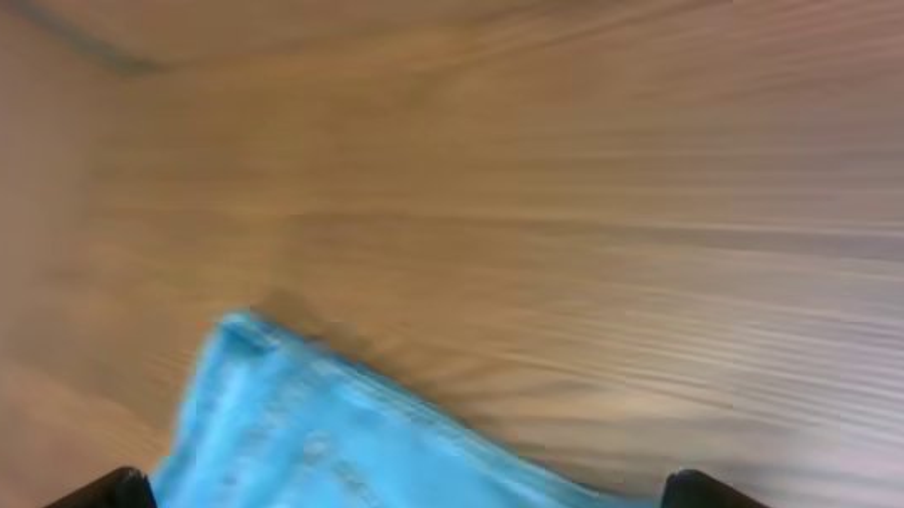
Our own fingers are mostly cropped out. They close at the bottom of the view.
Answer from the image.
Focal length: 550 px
In the end effector frame, the vertical misalignment between the approach axis and the jeans at pixel (344, 502) is 17.6 cm down.
The jeans at pixel (344, 502) lie ahead of the gripper tips, along the gripper axis, by 17.5 cm.
The jeans at pixel (344, 502) lie to the gripper's left.
